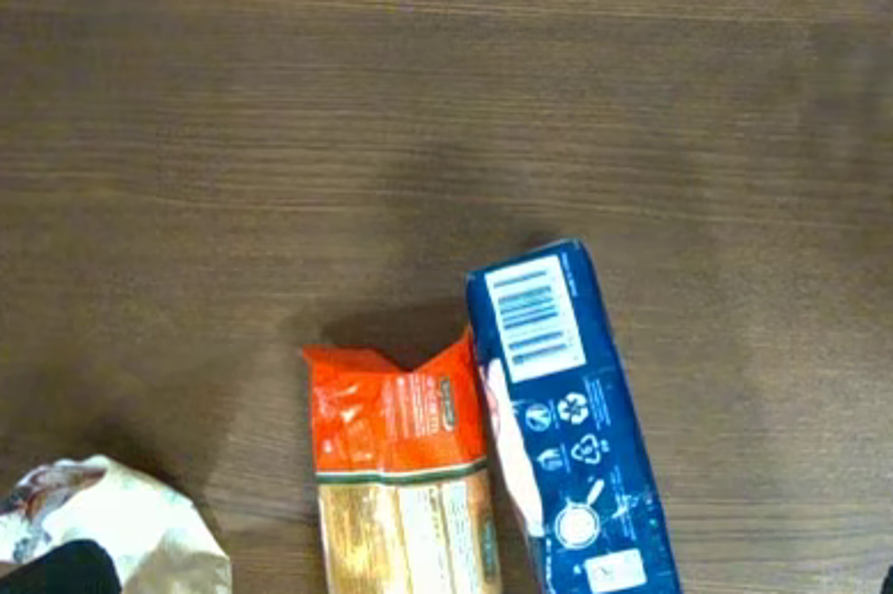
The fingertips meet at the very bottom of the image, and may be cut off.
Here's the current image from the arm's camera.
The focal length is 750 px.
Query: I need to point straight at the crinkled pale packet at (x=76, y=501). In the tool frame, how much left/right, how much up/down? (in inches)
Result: 7.9 in to the left, then 5.8 in down.
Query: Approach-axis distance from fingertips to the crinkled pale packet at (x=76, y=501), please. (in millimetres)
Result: 190 mm.
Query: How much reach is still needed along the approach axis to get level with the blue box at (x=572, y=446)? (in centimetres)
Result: 17.2 cm.
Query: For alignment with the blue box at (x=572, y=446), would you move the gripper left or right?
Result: Right.
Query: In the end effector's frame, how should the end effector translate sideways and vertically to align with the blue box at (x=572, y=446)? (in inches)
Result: 0.8 in to the right, then 4.1 in down.
